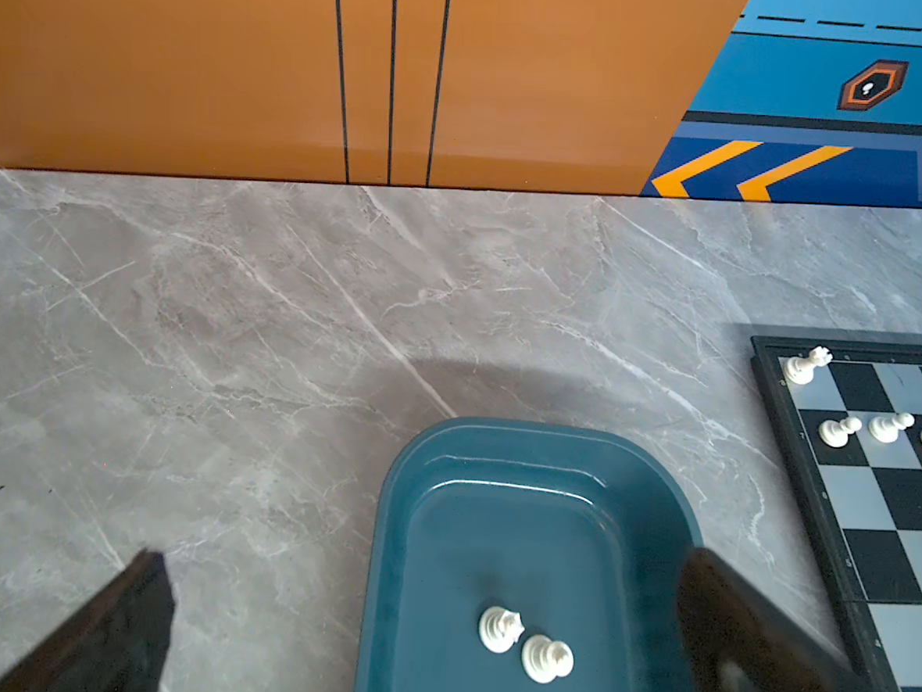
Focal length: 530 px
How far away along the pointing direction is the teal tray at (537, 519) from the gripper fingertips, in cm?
16.5 cm
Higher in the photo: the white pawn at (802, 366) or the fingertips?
The white pawn at (802, 366)
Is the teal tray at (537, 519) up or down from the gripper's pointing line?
Down
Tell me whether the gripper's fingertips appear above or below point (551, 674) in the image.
Above
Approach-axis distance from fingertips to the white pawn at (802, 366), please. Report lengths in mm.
259 mm
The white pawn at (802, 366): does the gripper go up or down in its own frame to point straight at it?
Down
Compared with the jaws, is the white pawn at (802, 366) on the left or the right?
Right
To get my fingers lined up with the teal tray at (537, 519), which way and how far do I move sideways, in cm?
7.0 cm right
